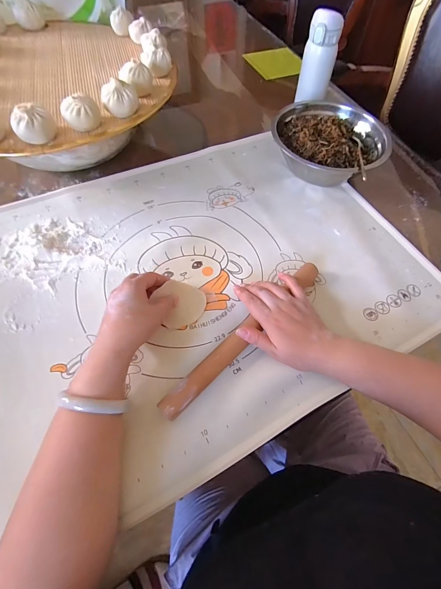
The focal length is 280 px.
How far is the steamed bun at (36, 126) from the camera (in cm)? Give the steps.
Edge pixels: (10, 124), (56, 124)
Real size ≈ 5.8 cm
Size in the image = 56 - 10 = 46 px
Distance = focal length * real size / size in the image = 280 * 5.8 / 46 = 35.3 cm
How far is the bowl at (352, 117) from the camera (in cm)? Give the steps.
Edge pixels: (274, 140), (392, 141)
Real size ≈ 22.1 cm
Size in the image = sqrt((392 - 274)^2 + (141 - 140)^2) = 118 px
Distance = focal length * real size / size in the image = 280 * 22.1 / 118 = 52.4 cm
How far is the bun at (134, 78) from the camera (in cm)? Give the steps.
Edge pixels: (122, 66), (151, 92)
Real size ≈ 5.7 cm
Size in the image = sqrt((151 - 122)^2 + (92 - 66)^2) = 39 px
Distance = focal length * real size / size in the image = 280 * 5.7 / 39 = 40.9 cm
